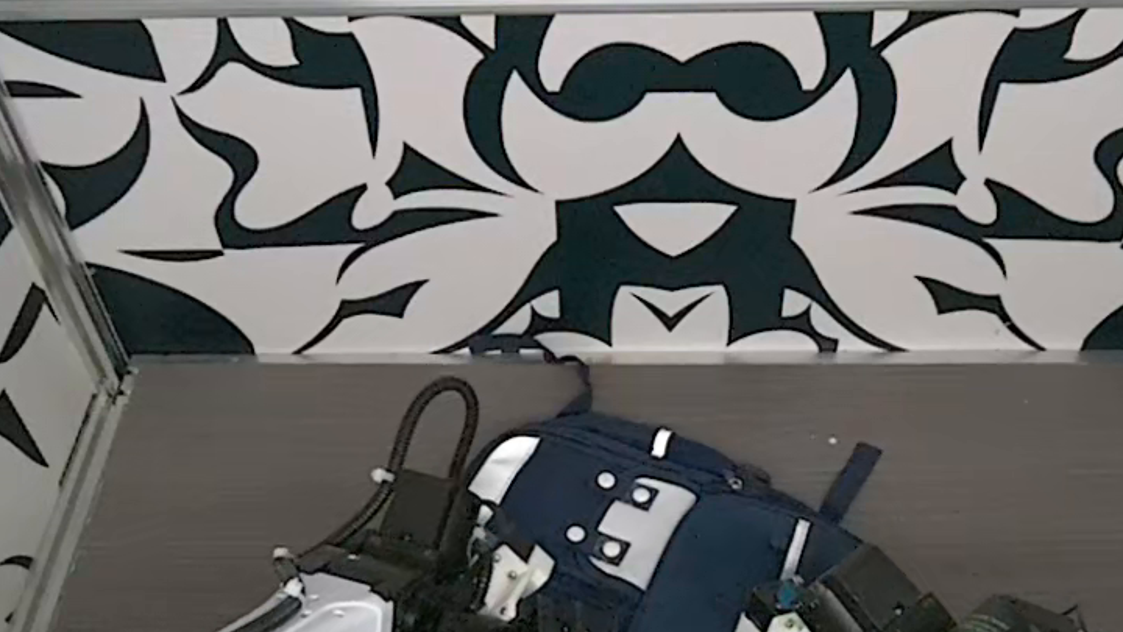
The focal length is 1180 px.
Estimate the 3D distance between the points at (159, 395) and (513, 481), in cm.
46.5
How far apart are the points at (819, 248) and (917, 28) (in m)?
0.243
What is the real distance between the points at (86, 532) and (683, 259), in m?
0.641
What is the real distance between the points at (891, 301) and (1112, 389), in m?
0.252
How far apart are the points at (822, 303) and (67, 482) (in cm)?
80.6
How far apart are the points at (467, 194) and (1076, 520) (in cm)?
66.2
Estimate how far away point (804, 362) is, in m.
1.290
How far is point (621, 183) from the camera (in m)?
1.134
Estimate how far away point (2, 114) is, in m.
1.040
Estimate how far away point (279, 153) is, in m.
1.096
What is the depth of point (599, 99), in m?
1.066
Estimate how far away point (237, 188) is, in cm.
113.3
